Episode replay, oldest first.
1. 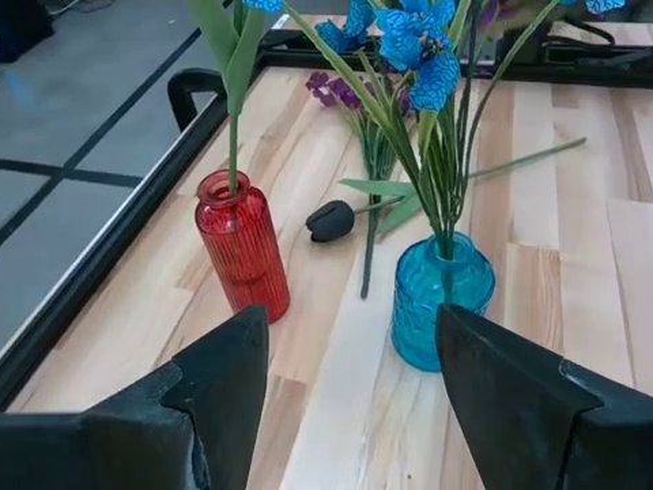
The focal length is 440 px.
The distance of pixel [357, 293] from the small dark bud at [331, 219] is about 0.073 m.
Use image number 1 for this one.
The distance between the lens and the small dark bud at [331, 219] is 0.410 m.
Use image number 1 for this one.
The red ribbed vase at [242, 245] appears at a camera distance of 0.301 m.
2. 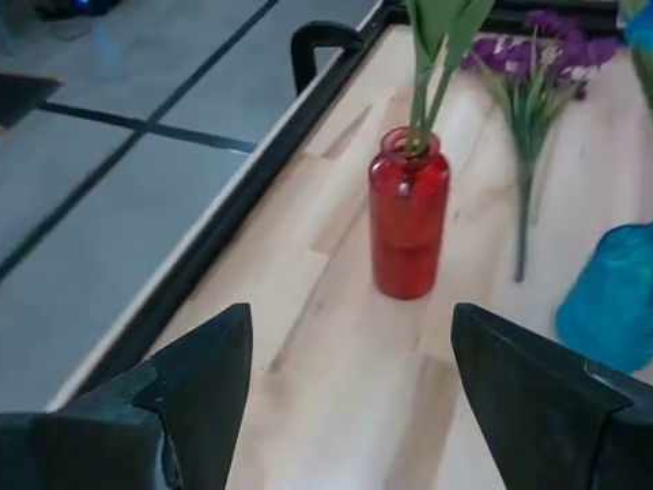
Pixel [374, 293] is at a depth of 0.357 m.
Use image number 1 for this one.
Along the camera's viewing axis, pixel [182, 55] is 2.744 m out.
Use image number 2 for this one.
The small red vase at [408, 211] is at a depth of 0.277 m.
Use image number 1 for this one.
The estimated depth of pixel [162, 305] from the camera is 0.392 m.
